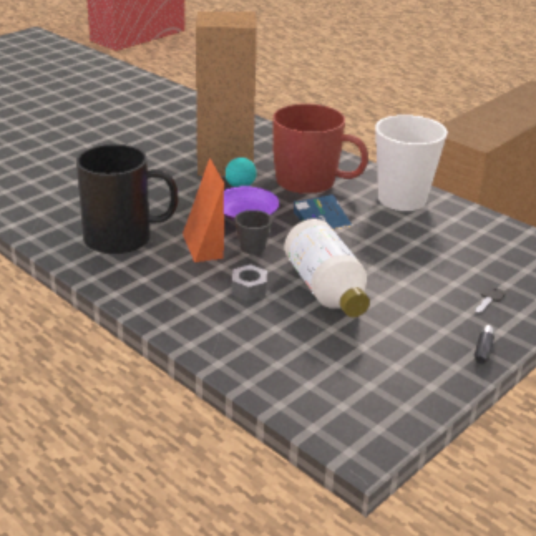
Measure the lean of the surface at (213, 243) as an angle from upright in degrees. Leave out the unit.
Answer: 1
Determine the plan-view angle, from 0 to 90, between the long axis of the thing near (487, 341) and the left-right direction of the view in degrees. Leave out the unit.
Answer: 70
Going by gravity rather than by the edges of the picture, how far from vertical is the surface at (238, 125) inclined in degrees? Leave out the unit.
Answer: 0
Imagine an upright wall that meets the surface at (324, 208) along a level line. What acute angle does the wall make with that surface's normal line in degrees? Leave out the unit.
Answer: 15
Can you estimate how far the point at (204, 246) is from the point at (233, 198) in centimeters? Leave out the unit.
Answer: 14.6
